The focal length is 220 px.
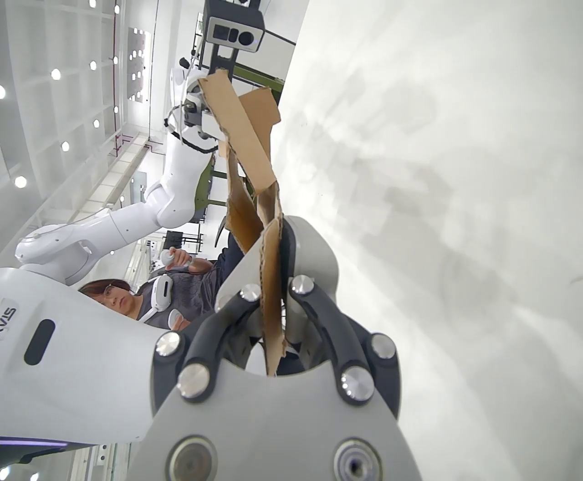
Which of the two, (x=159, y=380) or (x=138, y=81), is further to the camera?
(x=138, y=81)

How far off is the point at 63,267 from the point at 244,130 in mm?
587

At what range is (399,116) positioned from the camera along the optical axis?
22.5 cm

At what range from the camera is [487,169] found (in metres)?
0.146

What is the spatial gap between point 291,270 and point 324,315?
28 millimetres

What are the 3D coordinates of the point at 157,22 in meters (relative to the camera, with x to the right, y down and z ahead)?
(-2.983, -4.994, 4.819)

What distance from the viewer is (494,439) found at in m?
0.120

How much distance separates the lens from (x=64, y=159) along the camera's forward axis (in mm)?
4572

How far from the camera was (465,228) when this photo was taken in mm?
158

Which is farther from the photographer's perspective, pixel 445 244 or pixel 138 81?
pixel 138 81

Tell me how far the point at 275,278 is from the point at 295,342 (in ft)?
0.093

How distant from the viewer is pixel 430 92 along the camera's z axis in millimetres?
191

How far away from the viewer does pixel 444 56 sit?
0.178m

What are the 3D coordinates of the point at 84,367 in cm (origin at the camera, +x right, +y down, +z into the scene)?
(-31.3, 21.8, 31.7)

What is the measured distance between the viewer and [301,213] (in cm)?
42.7

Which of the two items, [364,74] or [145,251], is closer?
[364,74]

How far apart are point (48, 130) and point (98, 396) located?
6207 millimetres
